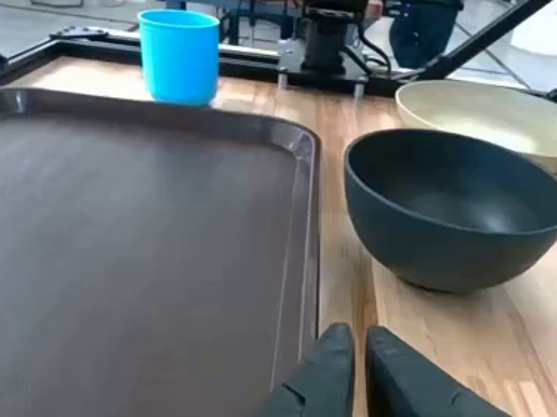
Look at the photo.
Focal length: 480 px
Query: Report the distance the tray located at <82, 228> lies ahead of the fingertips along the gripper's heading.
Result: About 23.1 cm.
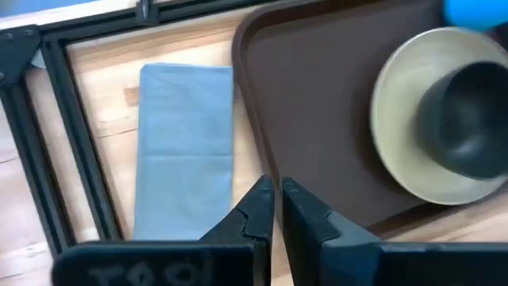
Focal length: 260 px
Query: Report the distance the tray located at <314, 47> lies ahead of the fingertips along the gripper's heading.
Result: About 29.4 cm.
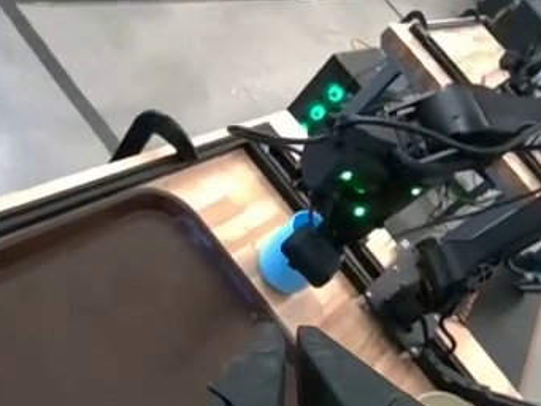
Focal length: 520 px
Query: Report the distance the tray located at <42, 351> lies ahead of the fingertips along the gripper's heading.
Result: About 33.8 cm.
